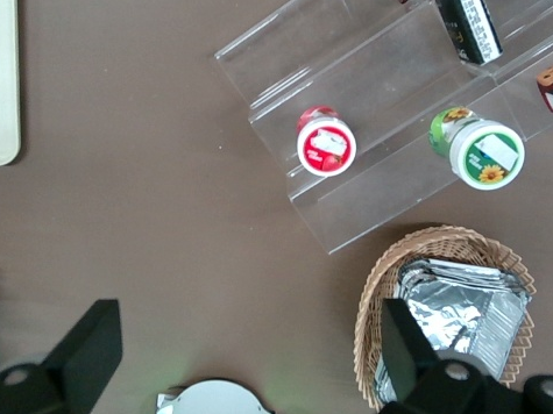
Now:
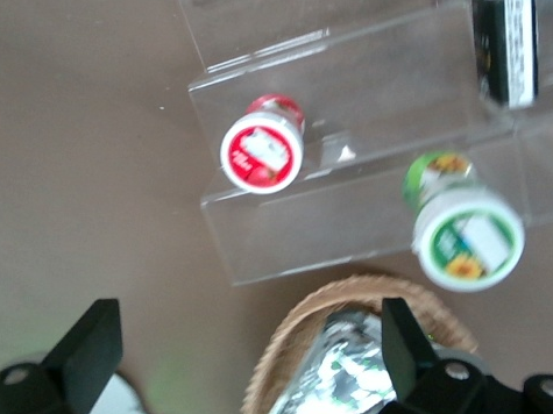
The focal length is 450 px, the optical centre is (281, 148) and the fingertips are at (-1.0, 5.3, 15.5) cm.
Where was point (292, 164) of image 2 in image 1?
[350, 147]
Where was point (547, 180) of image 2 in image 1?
[529, 107]
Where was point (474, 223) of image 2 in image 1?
[488, 141]
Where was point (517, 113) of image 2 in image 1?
[492, 66]
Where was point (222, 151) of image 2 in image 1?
[299, 153]
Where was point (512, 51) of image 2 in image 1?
[475, 26]
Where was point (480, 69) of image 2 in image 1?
[456, 44]
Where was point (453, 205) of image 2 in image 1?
[470, 134]
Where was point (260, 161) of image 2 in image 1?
[327, 151]
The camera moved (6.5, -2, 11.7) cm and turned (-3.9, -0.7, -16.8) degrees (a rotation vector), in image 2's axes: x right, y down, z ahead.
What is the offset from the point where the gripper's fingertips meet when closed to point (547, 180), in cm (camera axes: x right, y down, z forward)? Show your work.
In image 1: (529, 107)
Lens distortion: small
With the camera's turn undone = (529, 107) rotated by (3.9, 0.7, 16.8) degrees = (543, 151)
Parallax in y = 151 - 180 = -29 px
Pixels from centre = 151 - 148 = 3 px
Depth = (focal length * move down - pixels from centre * move ahead) / parallax = (450 * (-2) - 3 * 11.7) / (-29) = (-900 - 35.1) / (-29) = -935.1 / (-29) = 32.2 cm
Right of the camera ≈ 19.3 cm
Down from the camera ≈ 2.4 cm
Offset = (right, down, depth) - fingertips = (19.3, 2.4, 32.2) - (-1.0, 5.3, 15.5) = (20.3, -2.9, 16.7) cm
Between the fingers? no
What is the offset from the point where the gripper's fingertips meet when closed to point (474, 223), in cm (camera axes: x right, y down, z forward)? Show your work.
In image 1: (488, 141)
Lens distortion: small
With the camera's turn undone = (488, 141) rotated by (3.9, 0.7, 16.8) degrees = (492, 172)
Parallax in y = 172 - 223 = -51 px
Pixels from centre = 172 - 148 = 24 px
Depth = (focal length * move down - pixels from centre * move ahead) / parallax = (450 * (-2) - 24 * 11.7) / (-51) = (-900 - 280.8) / (-51) = -1180.8 / (-51) = 23.2 cm
Right of the camera = (x - centre x) * depth / focal length = (474 - 281) * 23.2 / 450 = 10.0 cm
Down from the camera = (y - centre y) * depth / focal length = (223 - 148) * 23.2 / 450 = 3.9 cm
Offset = (right, down, depth) - fingertips = (10.0, 3.9, 23.2) - (-1.0, 5.3, 15.5) = (11.0, -1.4, 7.7) cm
Between the fingers? no
